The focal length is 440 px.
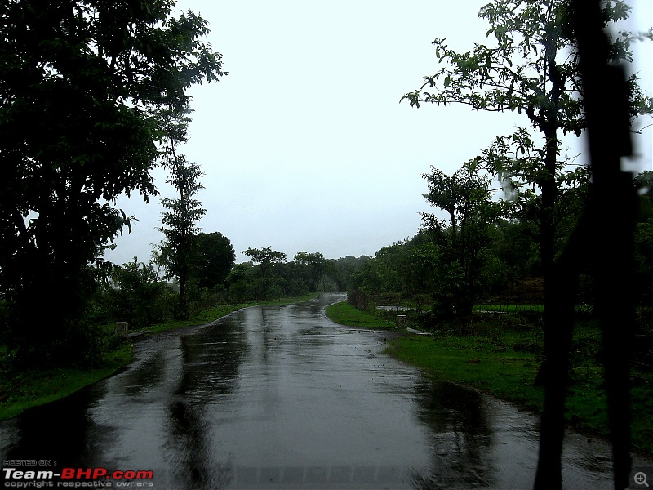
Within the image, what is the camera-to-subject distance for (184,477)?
15.3 ft

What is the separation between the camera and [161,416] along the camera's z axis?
6809 mm

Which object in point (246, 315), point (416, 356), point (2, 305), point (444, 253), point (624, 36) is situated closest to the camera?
point (624, 36)

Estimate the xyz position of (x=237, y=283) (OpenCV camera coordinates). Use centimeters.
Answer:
(-1057, 463, 5300)

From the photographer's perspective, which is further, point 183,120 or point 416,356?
point 183,120

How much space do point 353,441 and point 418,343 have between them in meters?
10.6

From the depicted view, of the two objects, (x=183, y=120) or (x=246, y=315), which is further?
(x=246, y=315)

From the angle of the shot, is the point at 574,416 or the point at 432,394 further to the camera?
the point at 432,394

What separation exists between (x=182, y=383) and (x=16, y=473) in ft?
14.8

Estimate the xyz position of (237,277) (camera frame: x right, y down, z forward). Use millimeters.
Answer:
(-11665, 4208, 57969)

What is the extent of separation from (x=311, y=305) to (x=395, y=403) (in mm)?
41348

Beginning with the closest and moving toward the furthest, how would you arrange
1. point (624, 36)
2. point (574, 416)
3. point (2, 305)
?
point (624, 36), point (574, 416), point (2, 305)

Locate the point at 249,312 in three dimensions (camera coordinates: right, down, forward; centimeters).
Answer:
(-615, 537, 3541)

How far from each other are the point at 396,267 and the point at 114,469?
41.5m

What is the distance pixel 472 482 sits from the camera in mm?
4645

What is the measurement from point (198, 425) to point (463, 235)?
16.1 meters

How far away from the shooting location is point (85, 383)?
938 centimetres

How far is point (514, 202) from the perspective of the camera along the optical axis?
8.59 meters

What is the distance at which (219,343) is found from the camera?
627 inches

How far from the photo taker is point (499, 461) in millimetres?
5203

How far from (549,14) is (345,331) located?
15.3 meters

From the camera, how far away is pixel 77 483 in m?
4.54

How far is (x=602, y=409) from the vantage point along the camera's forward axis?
6.84 meters
